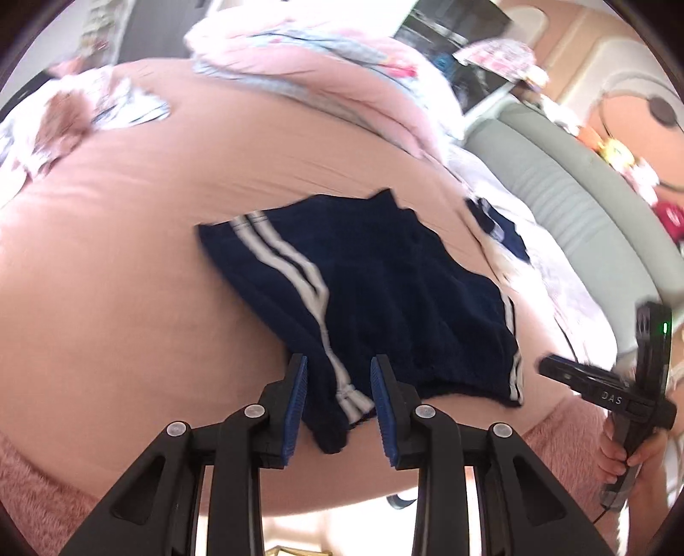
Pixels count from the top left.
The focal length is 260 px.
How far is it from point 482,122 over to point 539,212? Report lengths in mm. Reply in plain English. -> Around 762 mm, point to point.
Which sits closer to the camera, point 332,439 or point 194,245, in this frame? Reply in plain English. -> Point 332,439 is the nearer one.
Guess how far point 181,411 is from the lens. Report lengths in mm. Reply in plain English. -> Somewhere near 129 mm.
